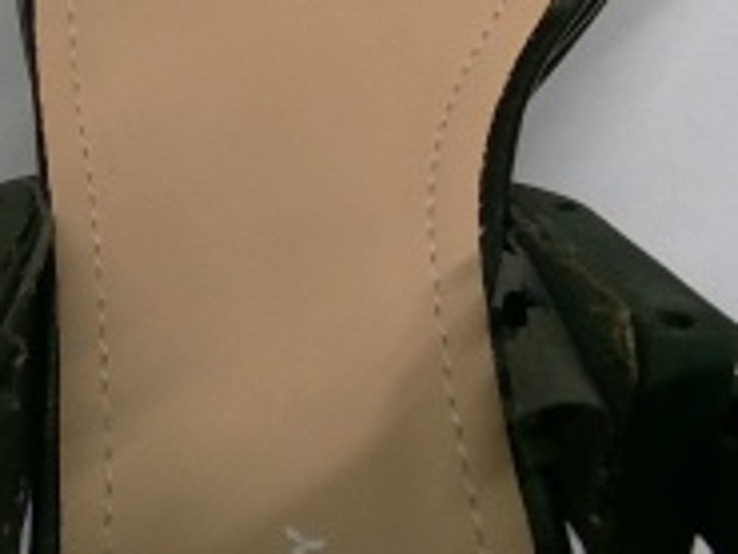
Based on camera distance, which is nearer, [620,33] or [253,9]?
[253,9]

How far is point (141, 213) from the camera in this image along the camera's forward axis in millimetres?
84

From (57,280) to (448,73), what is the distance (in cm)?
4.5

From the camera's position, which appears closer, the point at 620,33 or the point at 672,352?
the point at 672,352

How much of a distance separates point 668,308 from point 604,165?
0.070m

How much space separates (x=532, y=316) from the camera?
0.086 meters

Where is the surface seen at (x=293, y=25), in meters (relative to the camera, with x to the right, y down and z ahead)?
(-0.008, -0.026, 0.089)

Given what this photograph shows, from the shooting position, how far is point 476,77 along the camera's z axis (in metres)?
0.090

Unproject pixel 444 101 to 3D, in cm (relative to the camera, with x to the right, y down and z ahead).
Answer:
(0.7, -1.8, 9.0)

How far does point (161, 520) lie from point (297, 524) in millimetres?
12

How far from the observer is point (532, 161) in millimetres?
141

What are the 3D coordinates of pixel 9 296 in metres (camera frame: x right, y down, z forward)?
(-0.032, 0.002, 0.073)

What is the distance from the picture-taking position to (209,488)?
7.8cm

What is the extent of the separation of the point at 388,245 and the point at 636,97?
0.249 ft

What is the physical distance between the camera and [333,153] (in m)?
0.088

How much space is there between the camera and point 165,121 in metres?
0.086

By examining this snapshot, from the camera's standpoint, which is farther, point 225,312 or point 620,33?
point 620,33

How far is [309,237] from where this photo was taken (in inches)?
3.37

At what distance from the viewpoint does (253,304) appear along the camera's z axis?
0.083 meters

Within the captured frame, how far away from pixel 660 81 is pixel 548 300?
0.074 m
